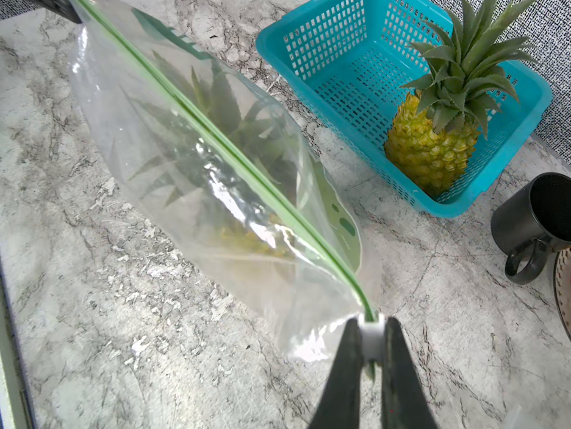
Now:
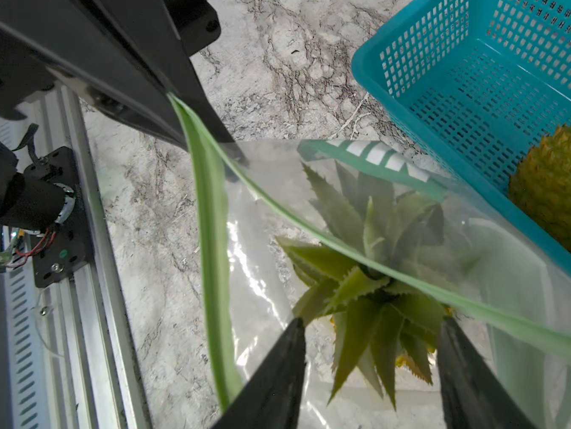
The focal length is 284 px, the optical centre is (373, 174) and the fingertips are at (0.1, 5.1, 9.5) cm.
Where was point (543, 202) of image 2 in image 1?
[398, 148]
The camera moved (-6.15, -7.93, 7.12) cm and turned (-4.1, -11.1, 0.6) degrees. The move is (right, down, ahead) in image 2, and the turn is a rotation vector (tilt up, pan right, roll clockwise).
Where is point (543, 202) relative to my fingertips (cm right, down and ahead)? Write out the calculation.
Match in image 1: (398, 148)
Lens distortion: small
Without the rotation = (398, 148) rotated by (4.1, 11.1, -0.6) degrees = (455, 125)
Disparity in x = 455 − 543 = -88 px
Pixels from centre = 455 − 373 = 82 px
Depth = (focal length × move right − pixels from centre × move ahead) / disparity = (284 × (-6.15) − 82 × 7.12) / (-88) = (-1746.6 − 583.84) / (-88) = -2330.44 / (-88) = 26.5 cm
Right of the camera ≈ 15.9 cm
Down from the camera ≈ 2.4 cm
From the fingertips = (right, down, depth) − fingertips = (15.9, 2.4, 26.5) − (0.1, 5.1, 9.5) = (15.8, -2.7, 17.0) cm
Is that point where the fingertips would close? no
